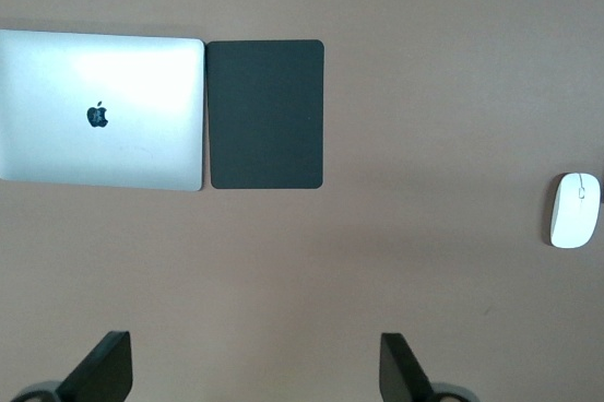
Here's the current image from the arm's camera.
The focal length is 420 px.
Prompt: Planning a pinch grasp on the mouse: how wide is it? No need to be exact.
Response: around 6 cm

Prompt: What is the true length of the mouse, not its size in pixels? No need to be exact.
Response: around 11 cm

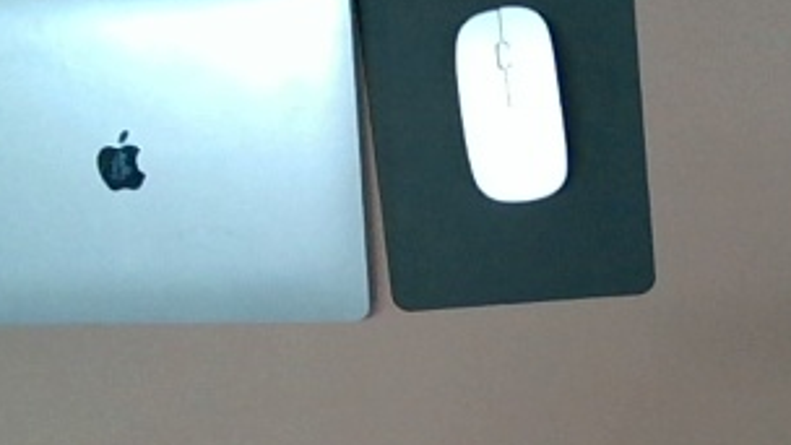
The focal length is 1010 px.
Prompt: Planning a pinch grasp on the white mouse: how wide is it? No need to be exact.
Response: around 6 cm

Prompt: What is the true length of the white mouse, not its size in pixels? No need to be exact.
Response: around 11 cm

